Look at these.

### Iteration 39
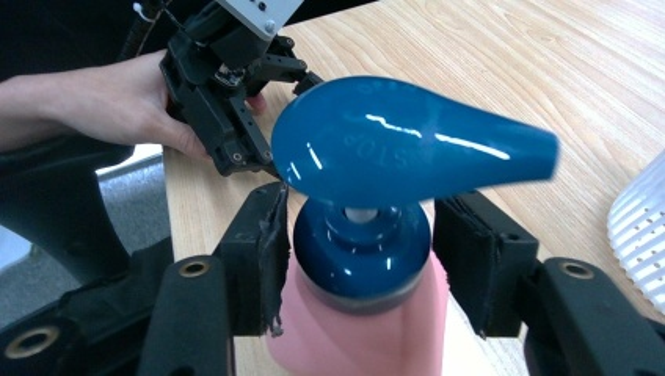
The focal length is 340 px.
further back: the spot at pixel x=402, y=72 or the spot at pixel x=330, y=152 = the spot at pixel x=402, y=72

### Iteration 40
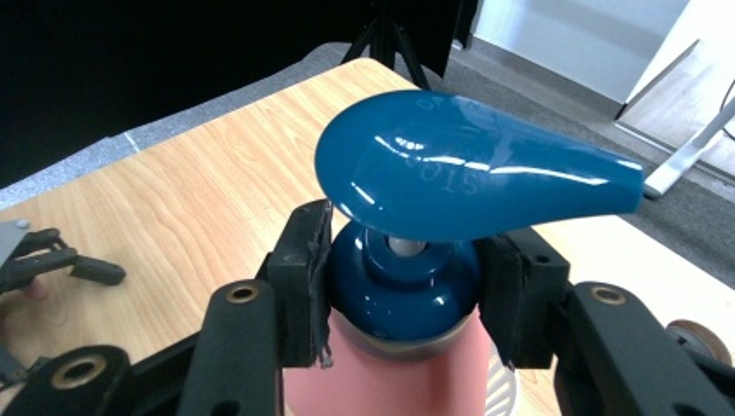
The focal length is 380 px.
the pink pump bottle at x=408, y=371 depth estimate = 8.6 centimetres
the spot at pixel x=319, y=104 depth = 53.6 centimetres
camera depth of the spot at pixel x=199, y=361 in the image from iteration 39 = 4.7 centimetres

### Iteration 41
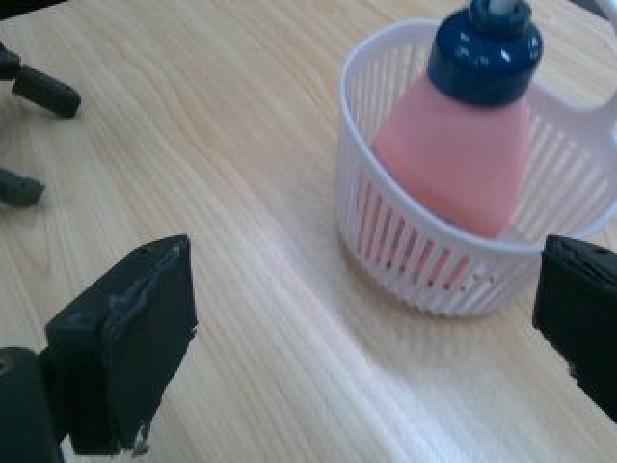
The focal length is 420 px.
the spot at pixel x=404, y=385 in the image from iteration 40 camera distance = 8.7 centimetres
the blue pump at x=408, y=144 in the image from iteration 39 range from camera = 5.9 centimetres

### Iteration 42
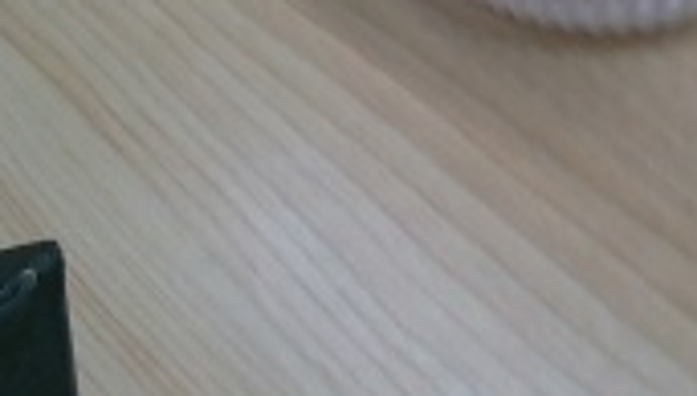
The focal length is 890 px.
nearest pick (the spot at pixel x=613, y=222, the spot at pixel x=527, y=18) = the spot at pixel x=613, y=222
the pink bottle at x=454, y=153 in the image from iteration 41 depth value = 15.9 centimetres
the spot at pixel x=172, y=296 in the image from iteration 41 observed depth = 8.3 centimetres
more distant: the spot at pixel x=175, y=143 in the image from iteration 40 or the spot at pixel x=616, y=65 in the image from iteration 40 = the spot at pixel x=616, y=65 in the image from iteration 40
